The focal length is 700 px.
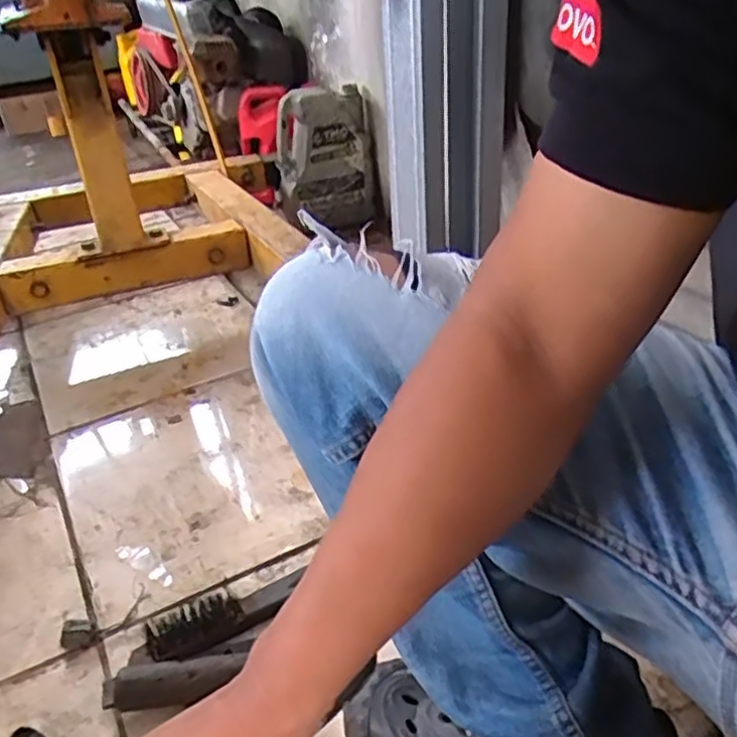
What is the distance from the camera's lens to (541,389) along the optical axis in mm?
324

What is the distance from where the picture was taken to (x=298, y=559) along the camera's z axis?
2.616ft

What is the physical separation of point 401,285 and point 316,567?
18.3cm

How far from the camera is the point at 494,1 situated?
0.735 meters

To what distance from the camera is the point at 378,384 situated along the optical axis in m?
0.413

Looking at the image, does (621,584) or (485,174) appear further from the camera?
(485,174)

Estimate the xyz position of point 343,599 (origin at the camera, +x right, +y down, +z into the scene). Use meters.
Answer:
(-0.011, 0.107, 0.323)

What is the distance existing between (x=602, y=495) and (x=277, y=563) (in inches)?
19.88

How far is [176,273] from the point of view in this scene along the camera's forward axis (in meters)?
1.231

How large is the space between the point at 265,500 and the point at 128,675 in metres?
0.295

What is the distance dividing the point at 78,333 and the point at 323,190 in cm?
61.5

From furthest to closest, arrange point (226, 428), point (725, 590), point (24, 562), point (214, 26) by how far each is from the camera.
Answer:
1. point (214, 26)
2. point (226, 428)
3. point (24, 562)
4. point (725, 590)

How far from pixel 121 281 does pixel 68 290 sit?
85 millimetres

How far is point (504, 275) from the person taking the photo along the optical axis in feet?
1.098

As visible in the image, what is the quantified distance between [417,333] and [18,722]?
0.544m

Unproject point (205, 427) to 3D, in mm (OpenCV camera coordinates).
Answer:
(-241, 87, 1029)

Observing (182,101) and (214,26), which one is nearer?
(214,26)

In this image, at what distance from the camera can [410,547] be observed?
0.325m

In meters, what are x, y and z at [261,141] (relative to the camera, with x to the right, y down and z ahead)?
(-0.254, -0.539, 1.650)

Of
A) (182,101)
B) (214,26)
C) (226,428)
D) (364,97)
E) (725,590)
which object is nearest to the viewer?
(725,590)

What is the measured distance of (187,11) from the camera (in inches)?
62.40

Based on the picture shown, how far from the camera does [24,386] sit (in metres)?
1.181

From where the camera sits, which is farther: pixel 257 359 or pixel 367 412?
pixel 257 359
